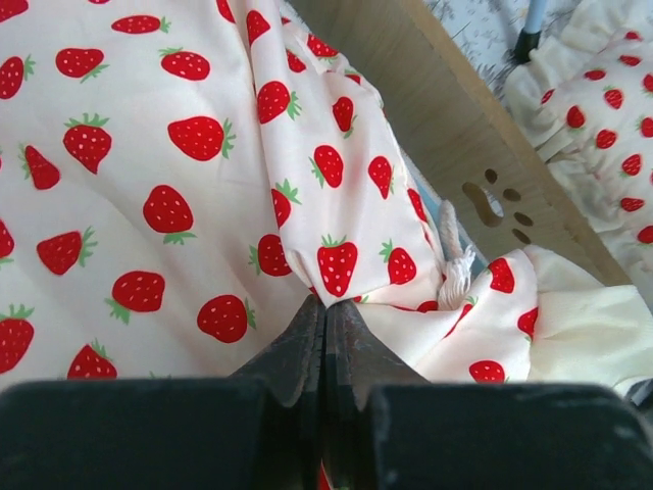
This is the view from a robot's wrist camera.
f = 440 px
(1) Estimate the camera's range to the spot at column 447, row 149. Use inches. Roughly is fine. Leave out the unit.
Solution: 11
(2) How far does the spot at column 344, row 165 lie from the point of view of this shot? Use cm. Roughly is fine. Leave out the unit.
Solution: 15
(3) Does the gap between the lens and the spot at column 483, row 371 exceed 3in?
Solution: yep
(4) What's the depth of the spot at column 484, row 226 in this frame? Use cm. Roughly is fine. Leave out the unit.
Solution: 30
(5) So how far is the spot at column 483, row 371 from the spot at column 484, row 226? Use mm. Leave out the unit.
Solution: 160
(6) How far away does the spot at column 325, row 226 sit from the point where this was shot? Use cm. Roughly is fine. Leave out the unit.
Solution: 14
